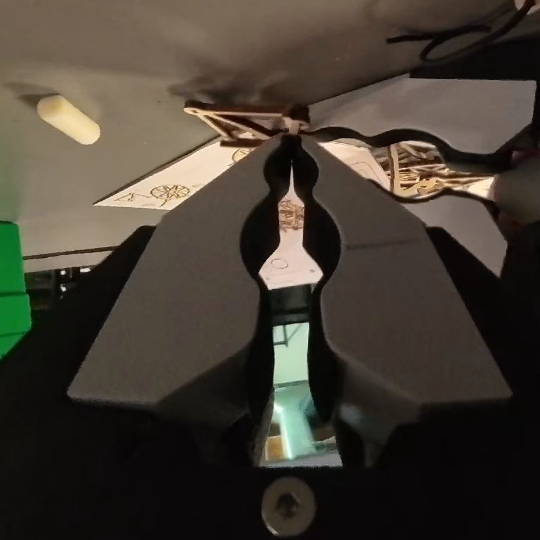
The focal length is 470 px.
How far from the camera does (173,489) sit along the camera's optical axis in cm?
5.8

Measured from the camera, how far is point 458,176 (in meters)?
0.236

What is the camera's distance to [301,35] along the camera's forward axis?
0.409ft

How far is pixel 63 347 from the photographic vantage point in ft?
0.255

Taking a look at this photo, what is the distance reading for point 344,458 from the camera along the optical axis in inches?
16.54

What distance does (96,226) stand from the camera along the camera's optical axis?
397 millimetres

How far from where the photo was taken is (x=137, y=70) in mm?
138

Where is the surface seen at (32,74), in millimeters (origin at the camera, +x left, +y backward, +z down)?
(71, -134, -59)

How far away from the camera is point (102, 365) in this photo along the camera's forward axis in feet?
0.245

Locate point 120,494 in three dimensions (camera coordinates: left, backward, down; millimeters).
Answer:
(16, -58, 23)

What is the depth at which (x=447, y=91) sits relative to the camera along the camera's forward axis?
14.6cm
